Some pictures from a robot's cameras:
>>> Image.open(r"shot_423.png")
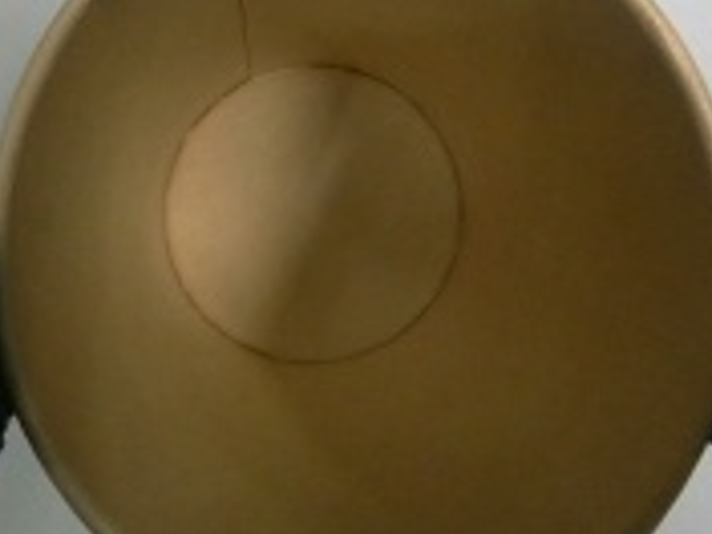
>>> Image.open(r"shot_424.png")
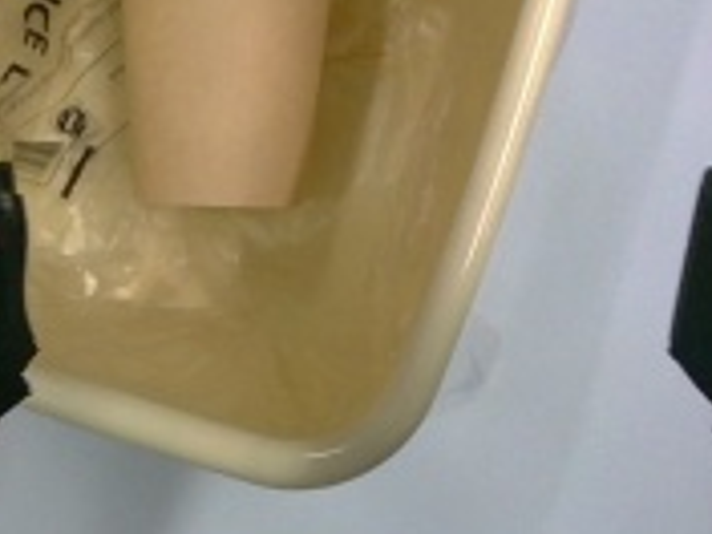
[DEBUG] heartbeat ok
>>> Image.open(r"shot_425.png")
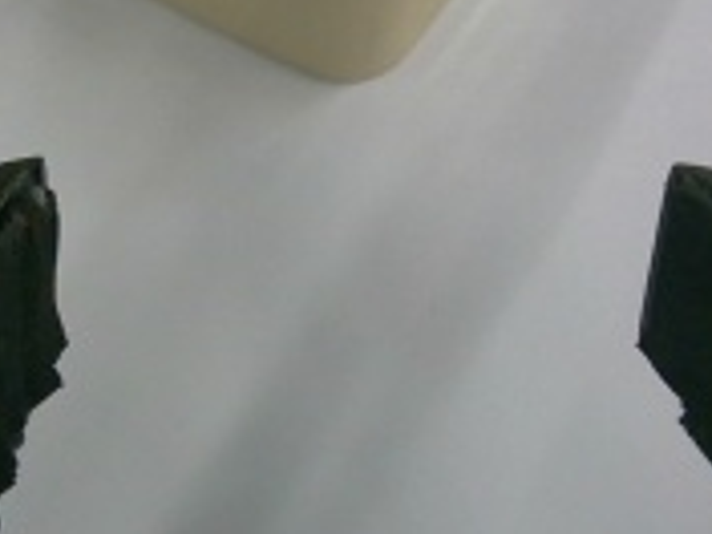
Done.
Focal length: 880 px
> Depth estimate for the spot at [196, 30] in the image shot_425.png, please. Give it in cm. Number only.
30.5
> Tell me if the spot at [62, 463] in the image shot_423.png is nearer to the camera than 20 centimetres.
Yes.
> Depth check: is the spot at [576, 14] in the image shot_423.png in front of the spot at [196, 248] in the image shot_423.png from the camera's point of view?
Yes.
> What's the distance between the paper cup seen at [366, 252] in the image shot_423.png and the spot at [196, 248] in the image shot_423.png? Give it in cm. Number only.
3.0
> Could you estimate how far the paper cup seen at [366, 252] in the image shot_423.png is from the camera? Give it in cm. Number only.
15.9
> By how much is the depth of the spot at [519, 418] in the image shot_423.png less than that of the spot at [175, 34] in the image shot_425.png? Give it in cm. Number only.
19.6
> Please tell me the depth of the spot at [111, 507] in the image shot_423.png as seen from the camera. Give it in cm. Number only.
8.4
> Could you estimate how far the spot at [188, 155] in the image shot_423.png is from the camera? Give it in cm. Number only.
15.3
